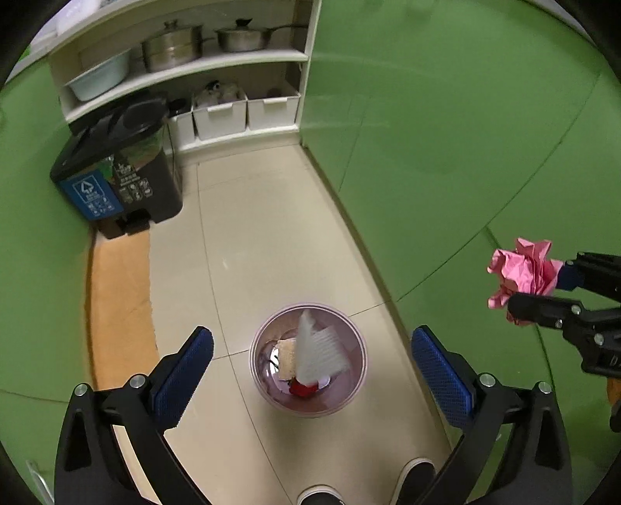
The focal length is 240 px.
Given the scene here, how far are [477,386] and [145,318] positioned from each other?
74.3cm

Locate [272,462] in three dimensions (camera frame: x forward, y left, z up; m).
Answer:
(0.433, 0.101, -0.496)

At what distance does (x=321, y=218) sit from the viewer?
31.22 inches

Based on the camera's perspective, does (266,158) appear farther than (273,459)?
Yes

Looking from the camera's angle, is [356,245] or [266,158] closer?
[356,245]

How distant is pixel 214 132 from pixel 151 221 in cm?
42.1

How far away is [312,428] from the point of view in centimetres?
49.3

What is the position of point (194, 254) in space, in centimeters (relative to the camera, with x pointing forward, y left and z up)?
(67.1, 36.6, 2.6)

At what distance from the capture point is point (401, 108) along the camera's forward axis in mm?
379

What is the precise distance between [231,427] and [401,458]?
466mm

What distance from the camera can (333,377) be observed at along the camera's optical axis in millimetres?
517

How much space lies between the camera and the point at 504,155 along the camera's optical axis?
22.5cm

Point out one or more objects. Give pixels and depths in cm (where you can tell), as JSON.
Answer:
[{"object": "brown mat", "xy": [117, 291], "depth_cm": 56.7}, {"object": "black two-part waste bin", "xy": [117, 171], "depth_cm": 44.7}, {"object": "small pink bin", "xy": [351, 389], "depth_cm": 40.0}, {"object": "clear plastic box", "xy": [316, 356]}]

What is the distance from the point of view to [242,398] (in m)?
0.51

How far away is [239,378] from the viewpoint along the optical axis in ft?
1.74

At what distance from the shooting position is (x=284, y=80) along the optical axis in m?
0.87

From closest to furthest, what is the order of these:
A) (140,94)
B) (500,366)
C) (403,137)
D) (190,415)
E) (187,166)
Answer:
(500,366), (403,137), (190,415), (140,94), (187,166)

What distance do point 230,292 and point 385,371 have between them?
47.9 cm
